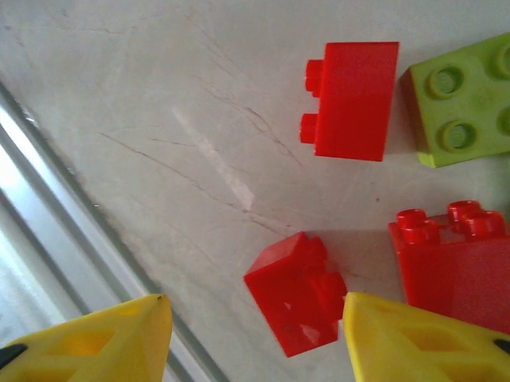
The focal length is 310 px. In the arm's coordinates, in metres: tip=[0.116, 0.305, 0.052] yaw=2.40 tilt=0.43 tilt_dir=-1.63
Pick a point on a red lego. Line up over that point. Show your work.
Red lego: at (298, 294)
Spot straight below the gripper: (269, 286)
Offset right in the picture: about 0.010 m
Offset up in the picture: about -0.002 m
Picture right, in the arm's axes = (cos(yaw), sin(yaw)) = (cos(2.40), sin(2.40)) = (-0.737, 0.675)
Picture up, in the arm's axes = (-sin(yaw), cos(yaw)) = (-0.675, -0.737)
Move = offset right * picture right + offset up * picture up = 0.010 * (-0.737, 0.675) + (-0.002) * (-0.675, -0.737) = (-0.006, 0.008) m
New position = tip + move = (0.116, 0.305) + (-0.006, 0.008) = (0.110, 0.313) m
Distance to move = sqrt((-0.006)^2 + 0.008^2) = 0.010 m
Lined up before the move (within 0.02 m)? 0.010 < 0.02, so yes
